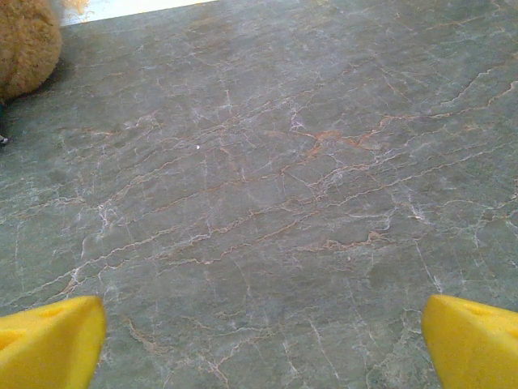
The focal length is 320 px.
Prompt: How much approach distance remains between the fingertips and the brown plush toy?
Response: About 22.7 cm.

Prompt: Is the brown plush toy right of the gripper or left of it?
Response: Left.

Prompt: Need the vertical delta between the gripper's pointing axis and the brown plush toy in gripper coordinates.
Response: Up by 8.2 cm.

